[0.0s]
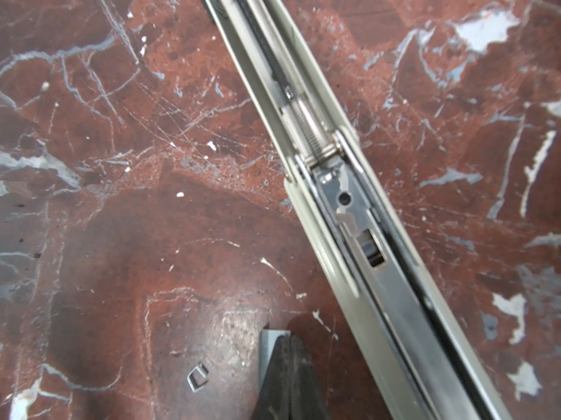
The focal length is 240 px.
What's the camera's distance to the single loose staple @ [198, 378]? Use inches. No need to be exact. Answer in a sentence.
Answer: The distance between the lens and the single loose staple @ [198, 378] is 4 in.
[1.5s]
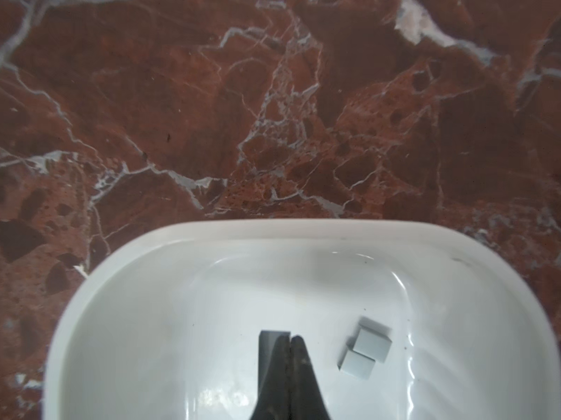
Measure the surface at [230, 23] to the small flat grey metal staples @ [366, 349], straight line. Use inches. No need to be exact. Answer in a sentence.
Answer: Taking depth into account, the surface at [230, 23] and the small flat grey metal staples @ [366, 349] are 8 in apart.
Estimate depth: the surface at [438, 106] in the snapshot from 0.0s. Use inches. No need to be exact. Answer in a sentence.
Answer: Looking through the camera, the surface at [438, 106] in the snapshot from 0.0s is about 4 in away.
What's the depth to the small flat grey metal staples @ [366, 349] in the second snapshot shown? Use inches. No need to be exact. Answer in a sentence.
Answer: The small flat grey metal staples @ [366, 349] in the second snapshot shown lies at roughly 5 in from the camera.
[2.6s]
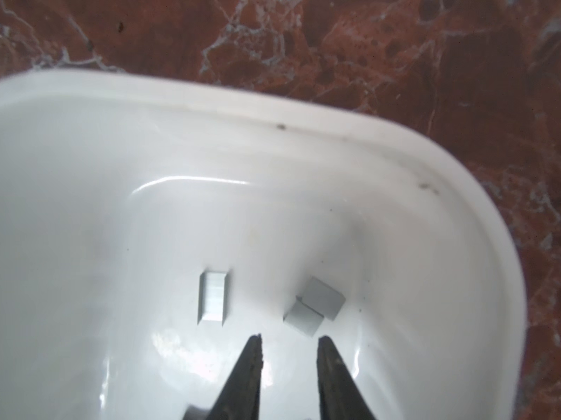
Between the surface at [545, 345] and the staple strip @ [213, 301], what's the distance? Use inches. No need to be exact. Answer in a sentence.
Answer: Measured in 3D, the distance from the surface at [545, 345] to the staple strip @ [213, 301] is 7 in.
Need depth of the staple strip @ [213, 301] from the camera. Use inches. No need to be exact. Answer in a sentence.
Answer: From the viewpoint of this photo, the staple strip @ [213, 301] is 5 in away.
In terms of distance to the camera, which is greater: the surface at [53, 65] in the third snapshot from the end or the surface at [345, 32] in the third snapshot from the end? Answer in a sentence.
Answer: Of the two, the surface at [53, 65] in the third snapshot from the end and the surface at [345, 32] in the third snapshot from the end, the farther is the surface at [53, 65] in the third snapshot from the end.
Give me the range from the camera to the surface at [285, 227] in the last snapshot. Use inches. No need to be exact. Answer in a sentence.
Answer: The depth of the surface at [285, 227] in the last snapshot is 5 in.
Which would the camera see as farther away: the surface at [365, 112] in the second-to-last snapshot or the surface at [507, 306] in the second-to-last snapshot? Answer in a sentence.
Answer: Comparing how far the surface at [365, 112] in the second-to-last snapshot and the surface at [507, 306] in the second-to-last snapshot are from the camera, the farther is the surface at [365, 112] in the second-to-last snapshot.
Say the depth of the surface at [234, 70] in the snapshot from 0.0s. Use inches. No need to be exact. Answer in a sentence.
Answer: Judging by eye, the surface at [234, 70] in the snapshot from 0.0s is 4 in from the camera.
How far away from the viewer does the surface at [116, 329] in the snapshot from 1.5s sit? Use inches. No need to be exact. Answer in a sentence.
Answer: The z-distance from the camera to the surface at [116, 329] in the snapshot from 1.5s is 4 in.
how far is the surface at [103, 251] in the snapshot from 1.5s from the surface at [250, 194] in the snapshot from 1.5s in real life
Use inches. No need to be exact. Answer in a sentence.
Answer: The estimated distance from the surface at [103, 251] in the snapshot from 1.5s to the surface at [250, 194] in the snapshot from 1.5s is 4 in.
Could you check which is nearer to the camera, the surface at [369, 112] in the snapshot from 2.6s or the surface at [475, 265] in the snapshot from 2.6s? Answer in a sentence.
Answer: From the camera's viewpoint, the closer of the surface at [369, 112] in the snapshot from 2.6s and the surface at [475, 265] in the snapshot from 2.6s is the surface at [475, 265] in the snapshot from 2.6s.
